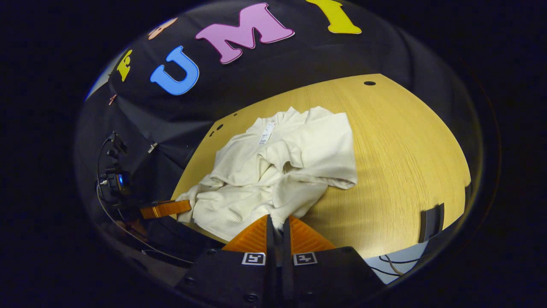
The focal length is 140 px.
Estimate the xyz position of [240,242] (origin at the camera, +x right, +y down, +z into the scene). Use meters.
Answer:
(-0.026, 0.072, 0.082)

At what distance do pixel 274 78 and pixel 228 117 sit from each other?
1.320 ft

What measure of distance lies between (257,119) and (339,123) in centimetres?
35.4

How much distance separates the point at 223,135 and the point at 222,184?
39.9 centimetres

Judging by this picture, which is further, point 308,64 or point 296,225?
point 308,64

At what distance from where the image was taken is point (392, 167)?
20.1 cm

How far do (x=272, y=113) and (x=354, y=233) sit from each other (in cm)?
54.8

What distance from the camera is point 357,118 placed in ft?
1.071

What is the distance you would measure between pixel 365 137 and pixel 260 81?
21.55 inches

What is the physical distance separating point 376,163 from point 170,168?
3.865 feet

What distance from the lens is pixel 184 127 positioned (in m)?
0.756

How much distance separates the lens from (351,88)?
0.427 m

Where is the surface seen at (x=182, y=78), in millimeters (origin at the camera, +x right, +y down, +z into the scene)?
(-444, -433, 441)

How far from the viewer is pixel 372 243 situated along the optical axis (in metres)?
0.138

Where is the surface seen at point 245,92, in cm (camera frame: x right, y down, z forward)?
(-15.3, -38.3, 62.9)

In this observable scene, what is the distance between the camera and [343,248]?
0.202 ft

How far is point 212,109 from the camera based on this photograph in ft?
2.319

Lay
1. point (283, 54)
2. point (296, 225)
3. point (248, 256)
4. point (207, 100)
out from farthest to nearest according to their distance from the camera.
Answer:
point (207, 100) > point (283, 54) > point (296, 225) > point (248, 256)

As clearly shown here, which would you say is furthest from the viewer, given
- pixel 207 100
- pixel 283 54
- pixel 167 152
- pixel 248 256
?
pixel 167 152

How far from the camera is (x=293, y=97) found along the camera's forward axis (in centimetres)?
57.4

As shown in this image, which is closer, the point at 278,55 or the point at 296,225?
the point at 296,225

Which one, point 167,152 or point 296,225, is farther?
point 167,152

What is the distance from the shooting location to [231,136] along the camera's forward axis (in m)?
0.607
